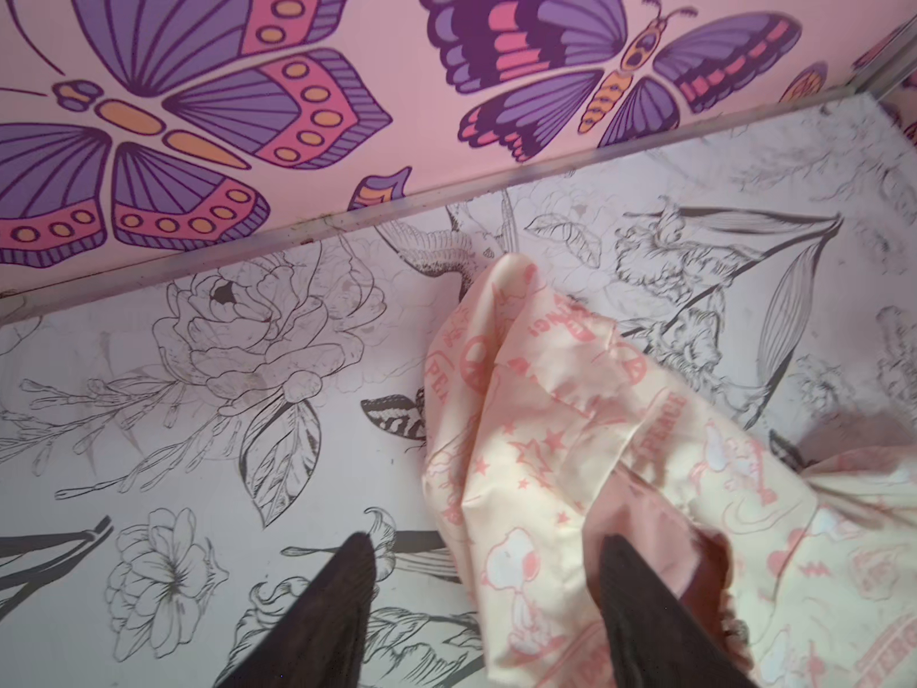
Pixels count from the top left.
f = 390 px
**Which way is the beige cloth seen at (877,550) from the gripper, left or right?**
right

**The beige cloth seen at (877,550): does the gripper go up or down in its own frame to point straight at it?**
down

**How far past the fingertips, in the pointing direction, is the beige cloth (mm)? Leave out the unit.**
96

